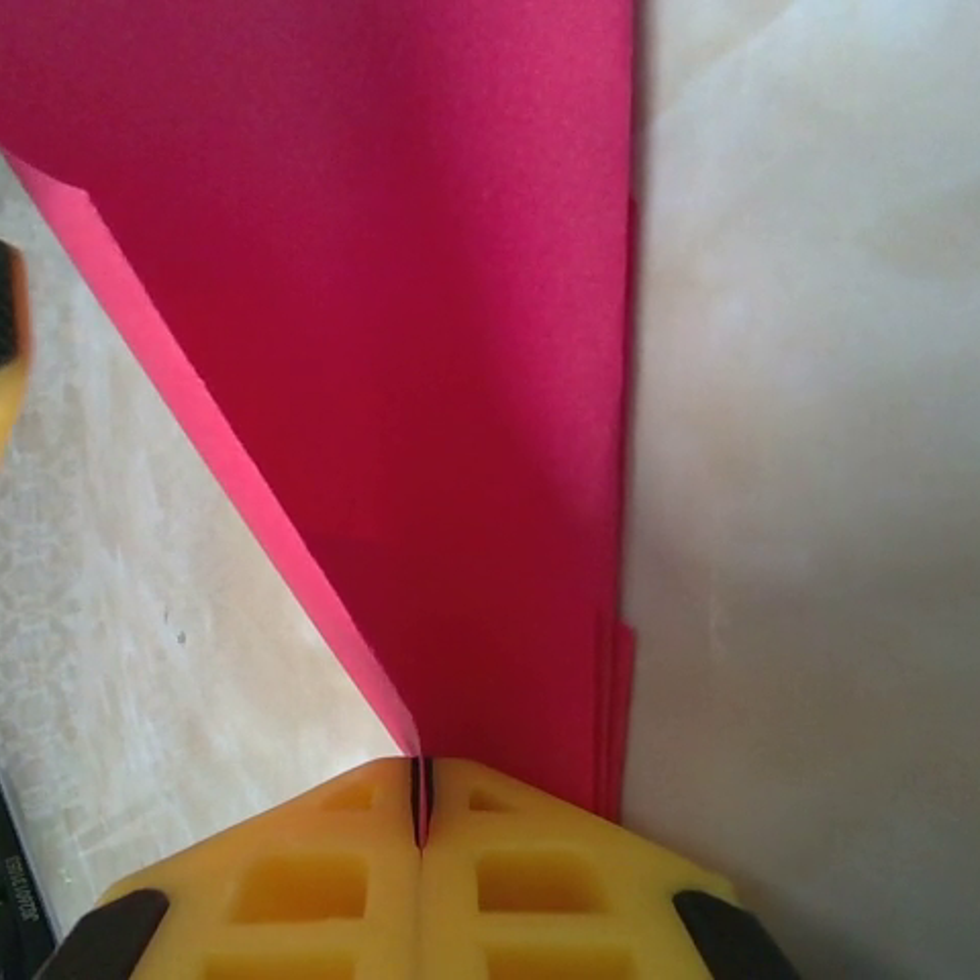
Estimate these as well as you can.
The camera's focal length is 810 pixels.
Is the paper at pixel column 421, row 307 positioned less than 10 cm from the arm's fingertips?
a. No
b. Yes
b. Yes

